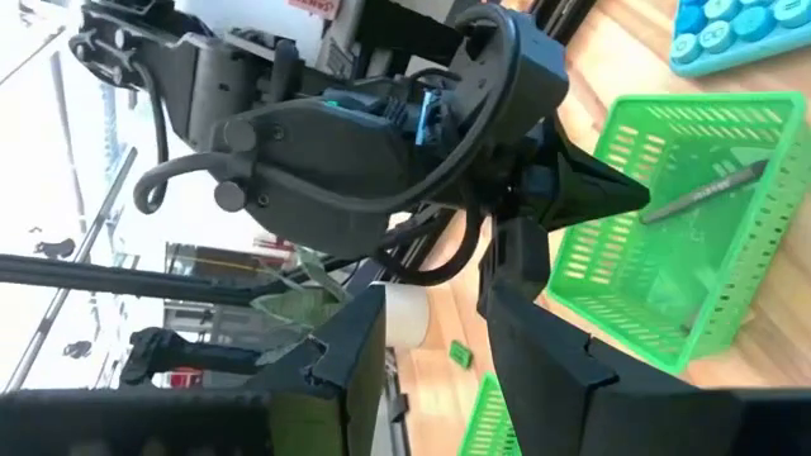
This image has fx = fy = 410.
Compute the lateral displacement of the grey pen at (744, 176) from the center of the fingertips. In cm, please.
19.9 centimeters to the right
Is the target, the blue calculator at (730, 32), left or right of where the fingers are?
right
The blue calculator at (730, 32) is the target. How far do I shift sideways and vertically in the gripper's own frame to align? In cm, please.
19.3 centimeters to the right, 8.2 centimeters up
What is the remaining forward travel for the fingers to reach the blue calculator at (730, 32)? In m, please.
0.184 meters
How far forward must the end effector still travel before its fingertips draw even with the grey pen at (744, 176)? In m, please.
0.149 meters
